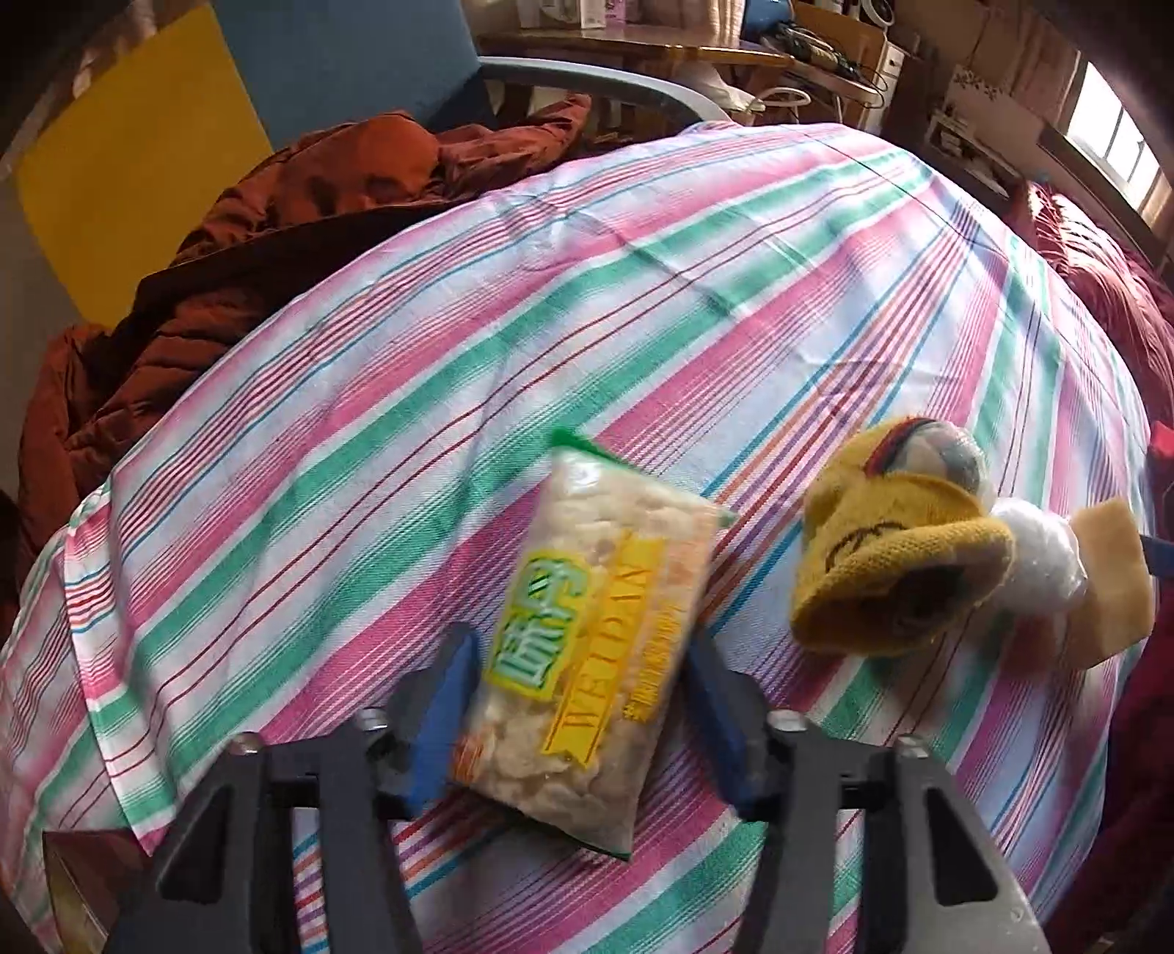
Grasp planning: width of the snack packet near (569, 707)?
4.4 cm wide.
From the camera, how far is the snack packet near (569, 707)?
9.7 cm, roughly.
